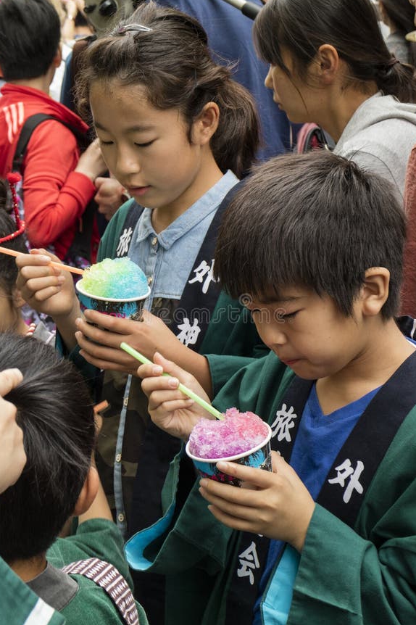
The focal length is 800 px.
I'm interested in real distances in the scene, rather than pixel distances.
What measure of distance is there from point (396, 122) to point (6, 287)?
4.73ft

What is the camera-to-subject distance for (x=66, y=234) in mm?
3657

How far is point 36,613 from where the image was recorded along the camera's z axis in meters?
1.13

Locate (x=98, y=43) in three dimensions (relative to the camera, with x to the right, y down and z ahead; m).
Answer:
(-0.34, -0.83, 2.45)

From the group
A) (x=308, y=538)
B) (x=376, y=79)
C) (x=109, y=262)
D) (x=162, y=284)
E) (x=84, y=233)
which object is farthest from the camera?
(x=84, y=233)

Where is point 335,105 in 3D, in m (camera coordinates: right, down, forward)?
(0.48, -0.77, 2.97)

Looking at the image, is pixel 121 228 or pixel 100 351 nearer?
pixel 100 351

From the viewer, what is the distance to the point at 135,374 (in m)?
2.28

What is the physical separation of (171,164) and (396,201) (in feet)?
2.52

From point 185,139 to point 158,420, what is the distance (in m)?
0.91

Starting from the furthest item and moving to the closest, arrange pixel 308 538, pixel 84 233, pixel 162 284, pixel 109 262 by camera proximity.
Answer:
pixel 84 233 → pixel 162 284 → pixel 109 262 → pixel 308 538

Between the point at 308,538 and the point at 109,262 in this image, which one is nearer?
the point at 308,538

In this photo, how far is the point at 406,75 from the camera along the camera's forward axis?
2.94 m

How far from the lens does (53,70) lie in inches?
155

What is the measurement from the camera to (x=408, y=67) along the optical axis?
301 centimetres

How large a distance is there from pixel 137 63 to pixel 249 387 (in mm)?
1022

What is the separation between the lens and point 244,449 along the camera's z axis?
160 centimetres

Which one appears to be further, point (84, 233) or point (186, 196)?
point (84, 233)

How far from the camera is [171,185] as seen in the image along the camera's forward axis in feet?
7.93

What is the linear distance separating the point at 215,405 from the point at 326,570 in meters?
0.62

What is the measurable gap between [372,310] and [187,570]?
2.96 feet

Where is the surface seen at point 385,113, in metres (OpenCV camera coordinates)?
(0.62, -0.69, 2.76)

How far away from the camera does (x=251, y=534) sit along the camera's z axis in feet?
6.38
